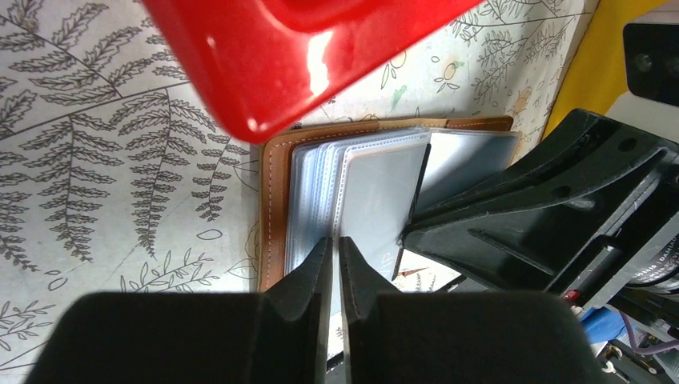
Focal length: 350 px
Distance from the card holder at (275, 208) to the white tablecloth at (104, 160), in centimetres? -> roughly 6 cm
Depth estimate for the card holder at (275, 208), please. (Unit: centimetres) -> roughly 14 cm
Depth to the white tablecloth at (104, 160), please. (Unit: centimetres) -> roughly 10 cm
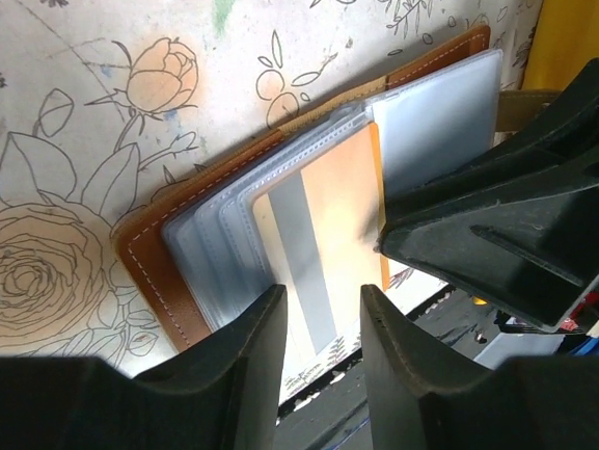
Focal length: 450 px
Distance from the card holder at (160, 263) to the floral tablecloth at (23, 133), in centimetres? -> roughly 5 cm
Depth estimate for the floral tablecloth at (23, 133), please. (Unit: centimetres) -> roughly 10 cm
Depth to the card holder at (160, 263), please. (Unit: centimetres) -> roughly 13 cm
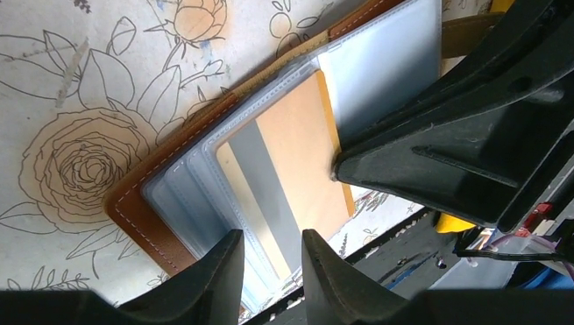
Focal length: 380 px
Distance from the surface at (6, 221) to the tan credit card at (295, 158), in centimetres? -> roughly 10 cm
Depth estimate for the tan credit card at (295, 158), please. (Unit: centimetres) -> roughly 15 cm
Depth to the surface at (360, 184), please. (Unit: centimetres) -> roughly 17 cm
